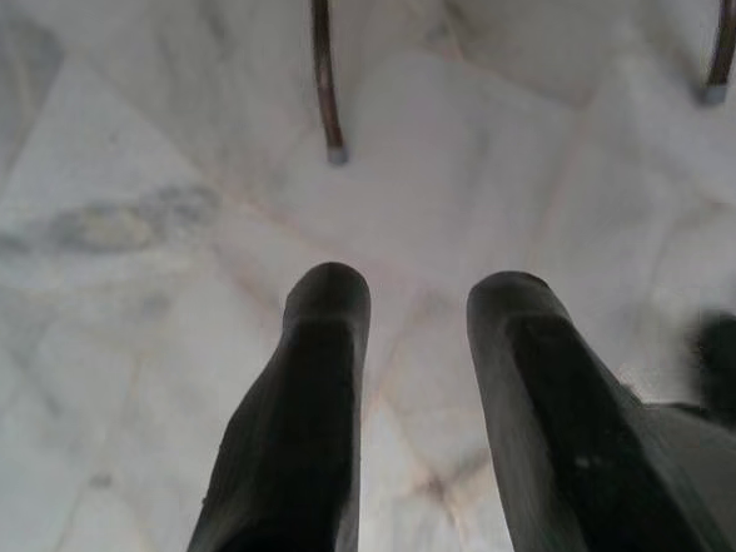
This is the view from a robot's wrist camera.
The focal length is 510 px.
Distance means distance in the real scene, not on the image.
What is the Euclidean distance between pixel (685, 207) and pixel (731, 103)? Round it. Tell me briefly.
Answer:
The distance from pixel (685, 207) to pixel (731, 103) is 13cm.
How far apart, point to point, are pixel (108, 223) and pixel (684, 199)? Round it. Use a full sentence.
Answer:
The segment joining pixel (108, 223) and pixel (684, 199) has a length of 73cm.
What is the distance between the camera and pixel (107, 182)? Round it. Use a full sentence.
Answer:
The distance between the camera and pixel (107, 182) comes out to 70cm.
